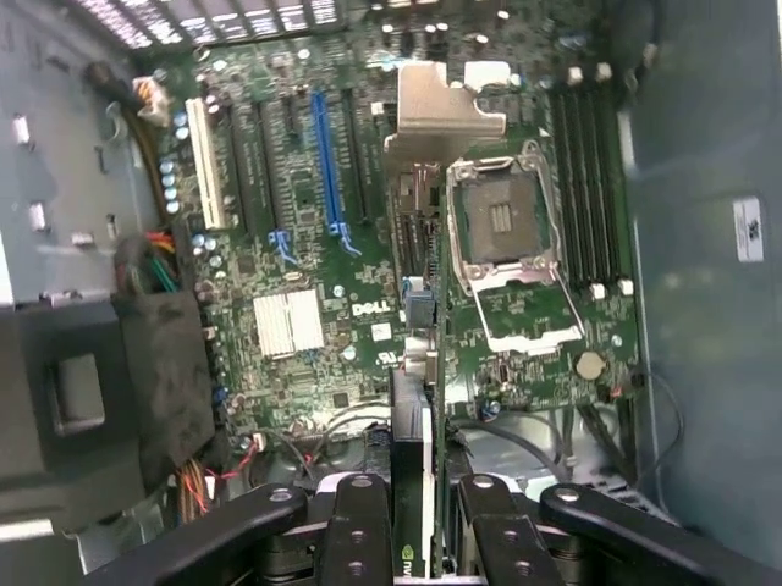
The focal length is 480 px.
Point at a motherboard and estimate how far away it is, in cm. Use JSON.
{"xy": [310, 228], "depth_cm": 33.7}
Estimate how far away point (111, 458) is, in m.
0.217
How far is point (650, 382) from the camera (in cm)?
34.3
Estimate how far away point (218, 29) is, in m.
0.308
